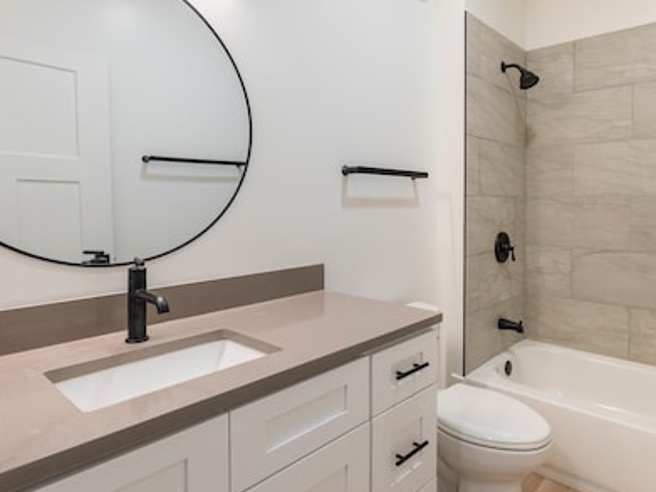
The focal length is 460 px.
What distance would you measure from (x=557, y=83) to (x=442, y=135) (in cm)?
88

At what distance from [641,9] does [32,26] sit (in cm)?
258

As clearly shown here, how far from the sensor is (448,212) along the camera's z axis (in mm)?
2214

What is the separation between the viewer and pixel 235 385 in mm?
901

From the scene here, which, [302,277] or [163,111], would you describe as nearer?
[163,111]

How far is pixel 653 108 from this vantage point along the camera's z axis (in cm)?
207

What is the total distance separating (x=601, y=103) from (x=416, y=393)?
6.47ft

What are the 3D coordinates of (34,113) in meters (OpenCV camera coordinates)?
(-0.67, -0.32, 1.17)

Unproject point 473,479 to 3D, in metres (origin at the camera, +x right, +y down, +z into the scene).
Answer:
(0.56, 0.87, 1.71)

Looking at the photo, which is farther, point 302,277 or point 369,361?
point 302,277

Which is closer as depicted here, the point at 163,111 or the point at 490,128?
the point at 163,111

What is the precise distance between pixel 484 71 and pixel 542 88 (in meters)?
0.57

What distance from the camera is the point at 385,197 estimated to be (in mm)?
1998

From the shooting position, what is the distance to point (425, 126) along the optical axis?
7.09ft

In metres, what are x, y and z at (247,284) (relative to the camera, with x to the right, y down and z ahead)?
(-0.24, 0.12, 1.53)

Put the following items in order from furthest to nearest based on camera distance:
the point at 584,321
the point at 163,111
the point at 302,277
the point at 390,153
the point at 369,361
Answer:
the point at 584,321, the point at 390,153, the point at 302,277, the point at 163,111, the point at 369,361

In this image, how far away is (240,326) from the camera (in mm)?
1319

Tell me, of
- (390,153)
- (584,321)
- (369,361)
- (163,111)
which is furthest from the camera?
(584,321)

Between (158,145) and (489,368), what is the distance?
6.08ft

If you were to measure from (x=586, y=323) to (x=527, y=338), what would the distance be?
37cm

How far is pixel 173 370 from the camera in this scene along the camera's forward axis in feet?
4.08

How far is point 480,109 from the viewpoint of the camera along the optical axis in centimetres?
218

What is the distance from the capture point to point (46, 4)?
1.17 metres
